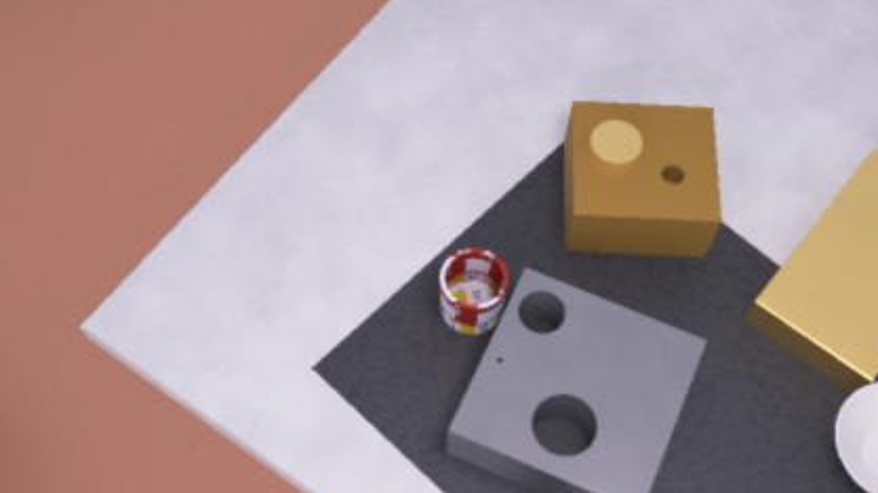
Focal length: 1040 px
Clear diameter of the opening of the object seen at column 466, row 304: 48 mm
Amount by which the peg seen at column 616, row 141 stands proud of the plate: 21 mm
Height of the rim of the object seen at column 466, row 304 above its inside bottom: 48 mm
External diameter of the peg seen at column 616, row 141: 43 mm
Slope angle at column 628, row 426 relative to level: 0 deg
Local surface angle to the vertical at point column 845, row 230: 90 deg
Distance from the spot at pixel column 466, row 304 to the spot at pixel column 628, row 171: 182 mm
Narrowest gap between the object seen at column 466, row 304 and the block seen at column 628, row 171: 72 mm
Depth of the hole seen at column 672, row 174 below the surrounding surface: 22 mm
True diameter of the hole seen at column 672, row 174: 19 mm
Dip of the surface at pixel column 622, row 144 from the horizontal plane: 0 deg
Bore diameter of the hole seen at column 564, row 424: 51 mm
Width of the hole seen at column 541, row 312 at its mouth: 38 mm
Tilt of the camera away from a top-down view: 29 deg
